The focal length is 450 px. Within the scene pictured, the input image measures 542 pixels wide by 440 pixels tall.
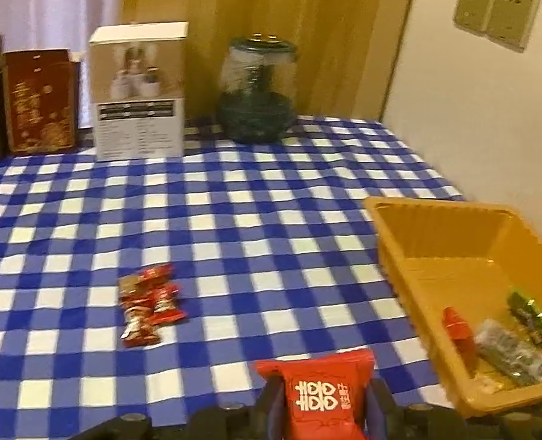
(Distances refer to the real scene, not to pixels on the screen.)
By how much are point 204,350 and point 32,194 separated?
0.349m

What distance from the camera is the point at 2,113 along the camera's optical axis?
1.913ft

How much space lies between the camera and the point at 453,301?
43.7 centimetres

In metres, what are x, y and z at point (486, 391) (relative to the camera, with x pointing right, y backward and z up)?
(0.177, -0.320, -0.139)

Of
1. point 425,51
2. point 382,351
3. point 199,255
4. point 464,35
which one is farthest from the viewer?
point 425,51

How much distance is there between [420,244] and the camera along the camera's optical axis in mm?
488

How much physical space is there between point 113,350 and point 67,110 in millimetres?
405

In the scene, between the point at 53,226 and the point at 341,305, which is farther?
the point at 53,226

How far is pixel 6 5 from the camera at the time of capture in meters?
1.191

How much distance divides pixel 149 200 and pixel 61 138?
8.21 inches

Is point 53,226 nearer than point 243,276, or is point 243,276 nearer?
point 243,276

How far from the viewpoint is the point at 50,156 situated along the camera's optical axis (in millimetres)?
623

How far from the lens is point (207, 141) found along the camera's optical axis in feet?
2.305

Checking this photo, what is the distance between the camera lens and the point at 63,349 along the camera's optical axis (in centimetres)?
34.1

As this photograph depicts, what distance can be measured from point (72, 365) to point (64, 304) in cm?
7.5

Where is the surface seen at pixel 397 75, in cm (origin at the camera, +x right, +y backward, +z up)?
(23.4, -80.9, 28.4)

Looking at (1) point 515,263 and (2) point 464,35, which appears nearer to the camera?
(1) point 515,263

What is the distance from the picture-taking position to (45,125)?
0.602 m

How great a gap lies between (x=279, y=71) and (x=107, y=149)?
0.277 meters

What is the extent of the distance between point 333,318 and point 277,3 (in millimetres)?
542

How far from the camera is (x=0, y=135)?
59.1 centimetres

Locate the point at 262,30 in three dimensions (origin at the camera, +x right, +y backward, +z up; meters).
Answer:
(-0.021, -0.714, 0.323)

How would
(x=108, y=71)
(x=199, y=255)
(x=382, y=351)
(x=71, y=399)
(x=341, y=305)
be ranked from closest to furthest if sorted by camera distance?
(x=71, y=399), (x=382, y=351), (x=341, y=305), (x=199, y=255), (x=108, y=71)
